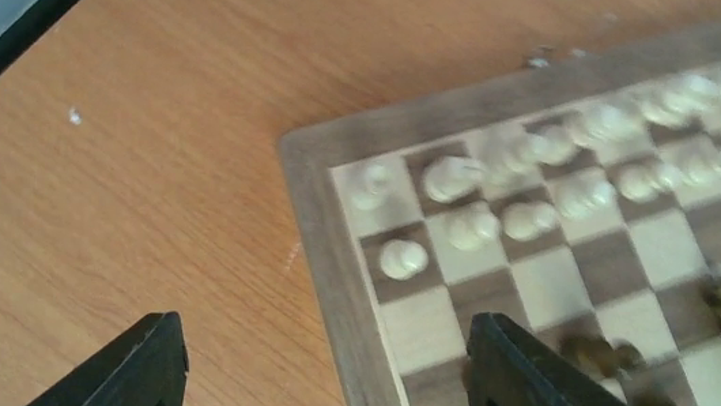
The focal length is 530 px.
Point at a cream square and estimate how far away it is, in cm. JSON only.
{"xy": [423, 329], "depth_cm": 22.5}
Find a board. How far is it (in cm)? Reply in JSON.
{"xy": [616, 274], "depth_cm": 23.9}
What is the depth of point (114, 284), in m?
0.242
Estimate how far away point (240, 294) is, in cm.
24.6
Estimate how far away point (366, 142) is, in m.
0.243
